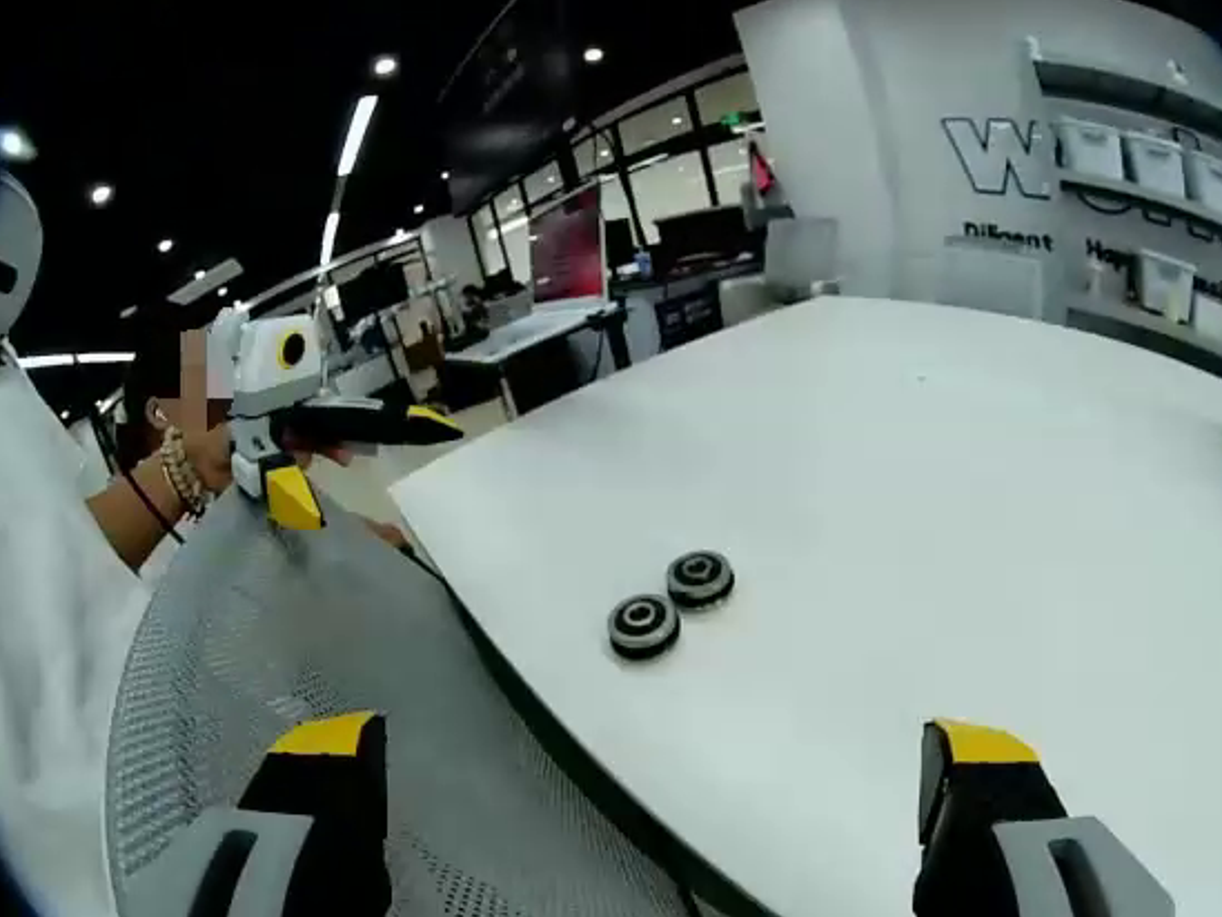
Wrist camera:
the small metal wheel located at x=642, y=619 distance to camera: 273 mm
the small metal wheel located at x=642, y=619 physical width: 42 mm
